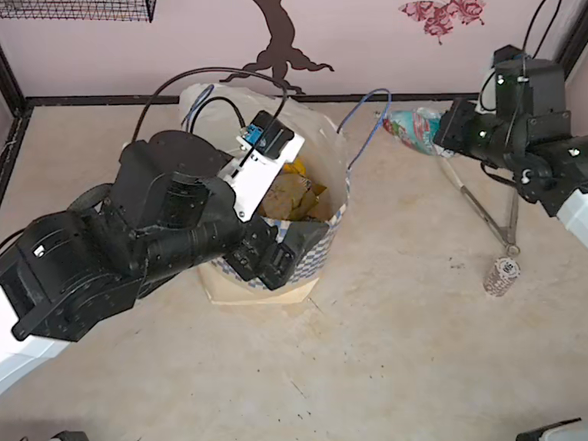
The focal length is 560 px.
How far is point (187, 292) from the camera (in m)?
0.96
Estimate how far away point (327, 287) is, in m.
0.97
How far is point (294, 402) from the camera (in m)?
0.85
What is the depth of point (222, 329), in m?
0.92
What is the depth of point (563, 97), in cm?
57.4
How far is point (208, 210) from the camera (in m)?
0.48
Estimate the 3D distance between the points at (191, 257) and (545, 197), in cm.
35.7
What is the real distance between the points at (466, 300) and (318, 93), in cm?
54.1
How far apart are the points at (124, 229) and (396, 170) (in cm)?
78.7
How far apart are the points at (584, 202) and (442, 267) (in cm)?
50.3
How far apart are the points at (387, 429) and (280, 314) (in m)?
0.23
